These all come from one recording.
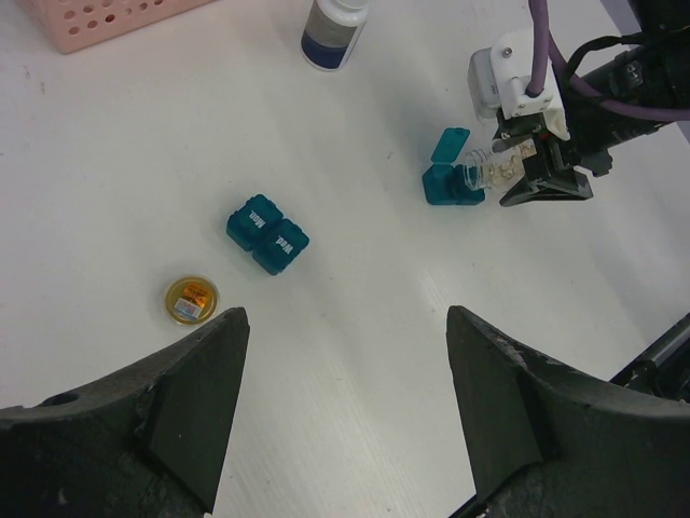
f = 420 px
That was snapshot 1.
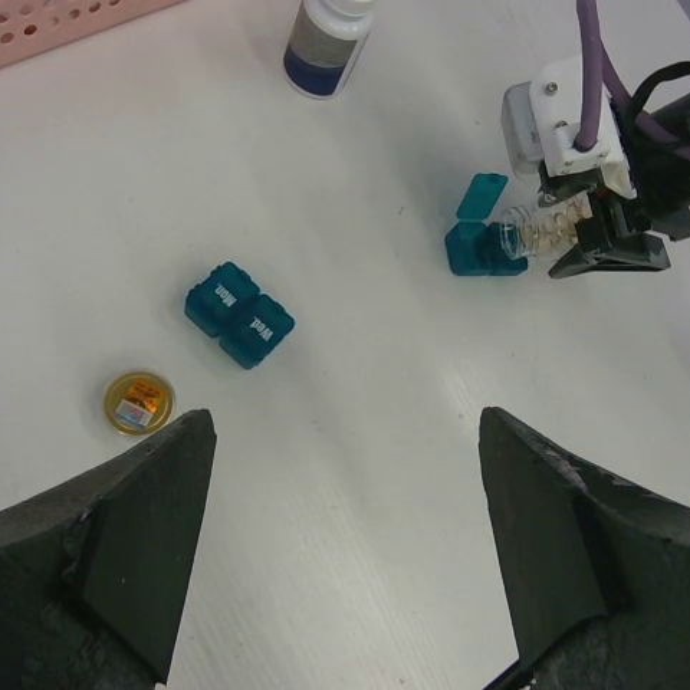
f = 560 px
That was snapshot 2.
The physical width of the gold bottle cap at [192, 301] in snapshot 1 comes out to 3.6 centimetres.
